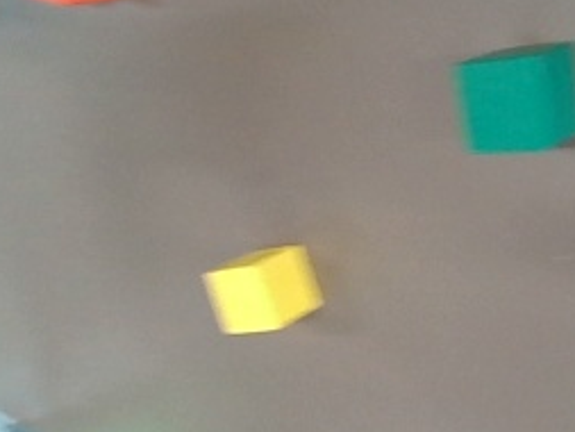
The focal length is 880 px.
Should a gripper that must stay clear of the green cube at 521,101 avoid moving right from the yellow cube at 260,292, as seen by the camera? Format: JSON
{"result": "yes"}
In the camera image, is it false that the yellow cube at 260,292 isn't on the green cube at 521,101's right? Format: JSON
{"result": "no"}
